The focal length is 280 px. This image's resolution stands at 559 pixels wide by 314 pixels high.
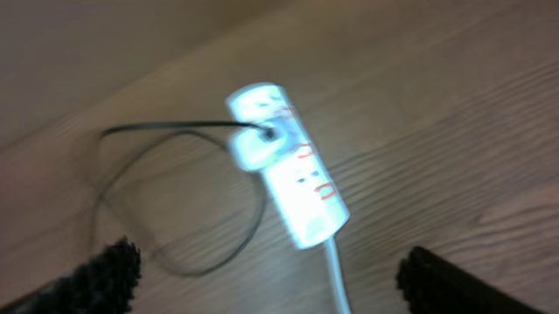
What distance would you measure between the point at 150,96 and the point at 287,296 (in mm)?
341

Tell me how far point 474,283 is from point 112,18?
0.58 m

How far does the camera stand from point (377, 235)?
0.33 meters

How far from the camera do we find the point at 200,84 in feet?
1.37

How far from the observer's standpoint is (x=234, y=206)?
0.37 metres

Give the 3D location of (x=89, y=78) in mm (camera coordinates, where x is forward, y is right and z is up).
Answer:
(453, -303, 124)

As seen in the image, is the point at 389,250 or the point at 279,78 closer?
the point at 389,250

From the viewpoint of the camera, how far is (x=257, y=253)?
0.35 m

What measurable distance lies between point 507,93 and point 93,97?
0.58 m

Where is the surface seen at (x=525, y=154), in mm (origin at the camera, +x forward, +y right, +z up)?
(320, 282, 1)

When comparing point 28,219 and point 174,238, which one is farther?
point 28,219

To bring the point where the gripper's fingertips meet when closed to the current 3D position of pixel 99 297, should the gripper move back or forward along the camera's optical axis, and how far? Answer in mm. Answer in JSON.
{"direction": "back", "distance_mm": 19}

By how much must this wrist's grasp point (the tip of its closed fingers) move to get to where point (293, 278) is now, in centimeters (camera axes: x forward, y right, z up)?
(24.2, 1.9, -11.2)

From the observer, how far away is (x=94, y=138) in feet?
1.41

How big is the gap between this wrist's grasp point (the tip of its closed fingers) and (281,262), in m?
0.27

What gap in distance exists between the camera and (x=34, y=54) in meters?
0.49

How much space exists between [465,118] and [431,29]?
12.8 cm

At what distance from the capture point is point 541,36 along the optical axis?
1.130 ft

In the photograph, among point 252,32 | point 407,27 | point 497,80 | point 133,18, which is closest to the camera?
point 497,80

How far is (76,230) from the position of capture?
40.3 cm

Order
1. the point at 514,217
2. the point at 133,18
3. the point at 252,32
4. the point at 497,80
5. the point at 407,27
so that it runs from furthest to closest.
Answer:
the point at 133,18, the point at 252,32, the point at 407,27, the point at 497,80, the point at 514,217

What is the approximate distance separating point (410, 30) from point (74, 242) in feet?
1.80

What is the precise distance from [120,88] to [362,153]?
37.6cm

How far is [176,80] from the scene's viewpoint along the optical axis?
0.43 meters

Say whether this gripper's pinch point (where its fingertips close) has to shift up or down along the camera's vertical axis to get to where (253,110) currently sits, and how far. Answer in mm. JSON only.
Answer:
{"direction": "up", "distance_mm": 93}

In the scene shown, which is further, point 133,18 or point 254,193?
point 133,18

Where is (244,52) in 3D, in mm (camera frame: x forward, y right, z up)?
(415, -49, 151)
